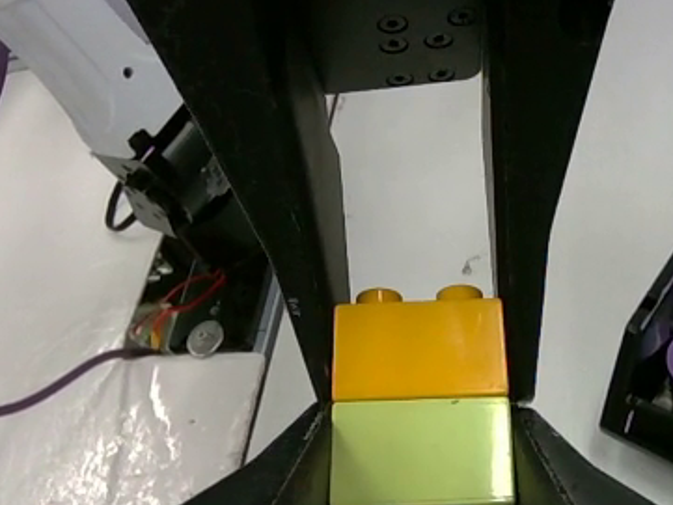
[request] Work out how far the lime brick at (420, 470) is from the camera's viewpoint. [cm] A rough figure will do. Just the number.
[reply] 12
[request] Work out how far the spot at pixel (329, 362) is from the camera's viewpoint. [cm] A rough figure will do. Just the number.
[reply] 15
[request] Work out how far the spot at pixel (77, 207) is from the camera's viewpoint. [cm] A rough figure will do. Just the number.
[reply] 72
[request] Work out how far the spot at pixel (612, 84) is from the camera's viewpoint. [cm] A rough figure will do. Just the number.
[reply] 56
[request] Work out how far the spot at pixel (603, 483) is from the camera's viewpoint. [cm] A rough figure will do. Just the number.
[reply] 9
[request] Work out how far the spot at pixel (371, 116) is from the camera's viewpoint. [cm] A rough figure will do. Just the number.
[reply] 64
